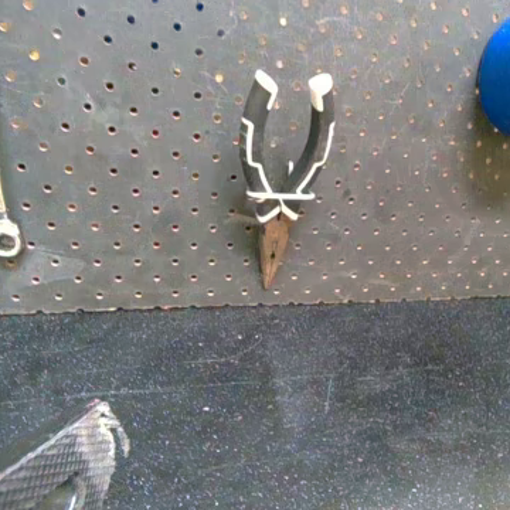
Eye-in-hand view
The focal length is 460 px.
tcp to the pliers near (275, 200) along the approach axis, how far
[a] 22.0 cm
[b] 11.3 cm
[a] 22.0 cm

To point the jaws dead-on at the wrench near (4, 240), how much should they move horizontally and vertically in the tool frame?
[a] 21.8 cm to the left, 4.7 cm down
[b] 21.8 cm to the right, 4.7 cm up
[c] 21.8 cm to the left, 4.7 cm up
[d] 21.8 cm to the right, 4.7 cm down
[a] 21.8 cm to the left, 4.7 cm down

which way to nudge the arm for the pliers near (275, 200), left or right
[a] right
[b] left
[b] left

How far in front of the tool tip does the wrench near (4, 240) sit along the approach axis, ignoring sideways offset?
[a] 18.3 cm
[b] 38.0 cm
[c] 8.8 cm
[a] 18.3 cm

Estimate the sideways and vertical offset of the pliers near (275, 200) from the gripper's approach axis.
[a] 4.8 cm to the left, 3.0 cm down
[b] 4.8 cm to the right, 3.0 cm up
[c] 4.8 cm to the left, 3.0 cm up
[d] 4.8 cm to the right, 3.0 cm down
[a] 4.8 cm to the left, 3.0 cm down

